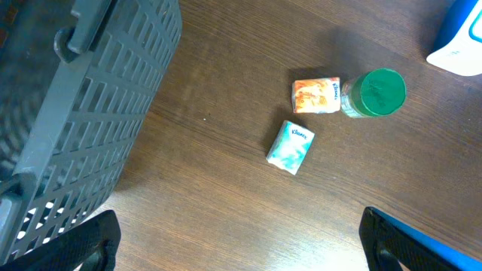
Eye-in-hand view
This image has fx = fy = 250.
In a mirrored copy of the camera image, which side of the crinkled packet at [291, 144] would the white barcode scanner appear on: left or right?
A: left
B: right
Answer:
A
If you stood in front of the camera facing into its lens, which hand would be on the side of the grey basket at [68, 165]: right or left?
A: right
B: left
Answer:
A
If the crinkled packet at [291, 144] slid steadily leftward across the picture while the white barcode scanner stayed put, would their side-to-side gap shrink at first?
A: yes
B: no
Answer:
B
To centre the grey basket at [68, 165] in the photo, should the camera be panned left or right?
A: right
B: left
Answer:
B
